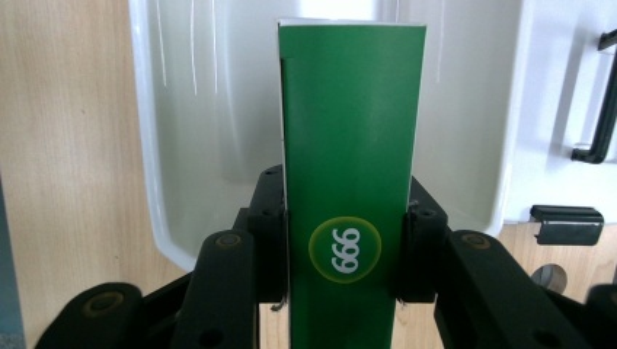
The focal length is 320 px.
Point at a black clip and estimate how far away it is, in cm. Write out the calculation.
Pixel: (568, 221)
Edge pixels: (566, 207), (566, 245)
Size in pixels = 245 - 207 = 38 px
True size: about 3.5 cm
Distance = focal length * true size / size in pixels = 320 * 3.5 / 38 = 29.5 cm
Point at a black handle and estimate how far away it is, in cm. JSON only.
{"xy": [604, 122], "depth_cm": 24.0}
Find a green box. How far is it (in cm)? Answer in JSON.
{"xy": [352, 131], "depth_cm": 7.2}
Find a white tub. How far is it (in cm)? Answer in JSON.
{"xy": [147, 146], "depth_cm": 13.3}
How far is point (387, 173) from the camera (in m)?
0.075
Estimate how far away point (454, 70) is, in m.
0.275
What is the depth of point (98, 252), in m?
0.265
